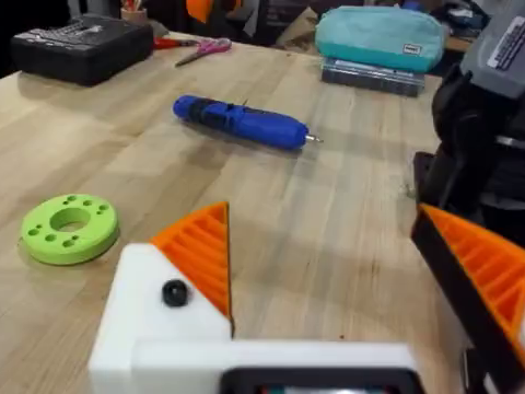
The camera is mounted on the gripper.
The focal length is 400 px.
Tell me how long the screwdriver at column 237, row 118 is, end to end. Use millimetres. close to 225 mm
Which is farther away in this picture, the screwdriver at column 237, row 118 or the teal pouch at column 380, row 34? Farther: the teal pouch
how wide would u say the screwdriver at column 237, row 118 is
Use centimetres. My estimate is 4.8 cm.
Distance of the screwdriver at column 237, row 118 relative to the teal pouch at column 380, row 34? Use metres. That's roughly 0.376 m.
